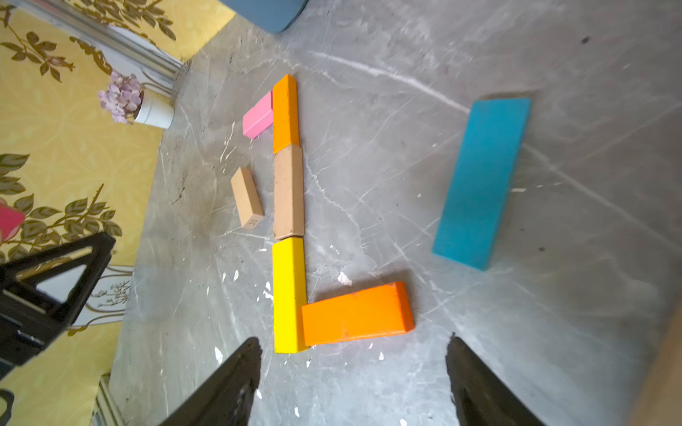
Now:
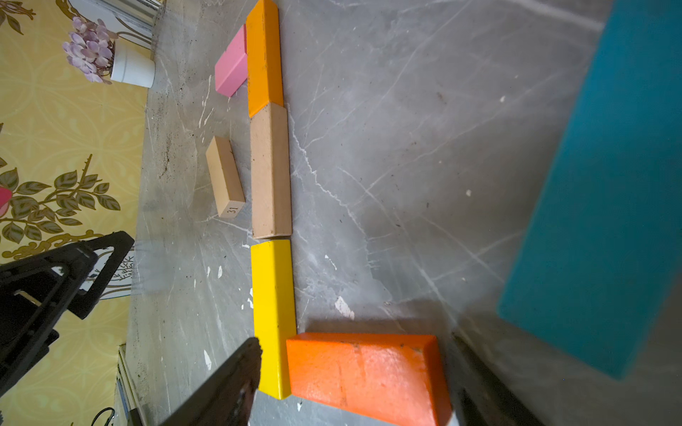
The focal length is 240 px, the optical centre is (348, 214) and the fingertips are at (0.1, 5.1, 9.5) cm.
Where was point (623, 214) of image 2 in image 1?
[480, 196]
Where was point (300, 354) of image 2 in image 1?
[312, 313]
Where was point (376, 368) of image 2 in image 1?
[366, 304]
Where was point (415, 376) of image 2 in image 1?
[391, 301]
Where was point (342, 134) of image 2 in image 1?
[343, 164]
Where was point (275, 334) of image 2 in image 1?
[293, 304]
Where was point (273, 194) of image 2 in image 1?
[293, 205]
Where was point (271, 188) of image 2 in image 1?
[291, 201]
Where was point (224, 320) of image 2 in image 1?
[238, 314]
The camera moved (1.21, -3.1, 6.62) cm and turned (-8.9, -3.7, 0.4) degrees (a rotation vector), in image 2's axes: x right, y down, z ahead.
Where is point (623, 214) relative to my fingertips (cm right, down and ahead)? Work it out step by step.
Match in image 1: (480, 196)
Lens distortion: small
Corrected for the turn = (480, 196) rotated by (8.9, 3.7, -0.4) degrees = (504, 155)
Shift in x = 504 - 623 = -119 px
Pixels from centre = 504 - 348 = 156 px
Depth = (focal length · move right - pixels from centre · move ahead) / shift = (240 · 1.21 - 156 · 6.62) / (-119) = (290.4 - 1032.72) / (-119) = -742.32 / (-119) = 6.2 cm
Right of the camera = (x - centre x) · depth / focal length = (623 - 348) · 6.2 / 240 = 7.1 cm
Down from the camera = (y - centre y) · depth / focal length = (214 - 214) · 6.2 / 240 = 0.0 cm
Offset = (right, down, depth) - fingertips = (7.1, 0.0, 6.2) - (0.1, 5.1, 9.5) = (7.0, -5.1, -3.3) cm
Between the fingers? no
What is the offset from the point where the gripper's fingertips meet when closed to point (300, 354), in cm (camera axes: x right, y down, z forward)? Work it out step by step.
Match in image 1: (312, 313)
Lens distortion: small
Corrected for the turn = (312, 313) rotated by (8.9, 3.7, -0.4) degrees = (330, 271)
Shift in y = 271 - 354 = -83 px
Pixels from centre = 271 - 214 = 57 px
Depth = (focal length · move down - pixels from centre · move ahead) / shift = (240 · (-3.1) - 57 · 6.62) / (-83) = (-744 - 377.34) / (-83) = -1121.34 / (-83) = 13.5 cm
Right of the camera ≈ -2.7 cm
Down from the camera ≈ 7.4 cm
Offset = (right, down, depth) - fingertips = (-2.7, 7.4, 13.5) - (0.1, 5.1, 9.5) = (-2.8, 2.3, 4.0) cm
Between the fingers? no
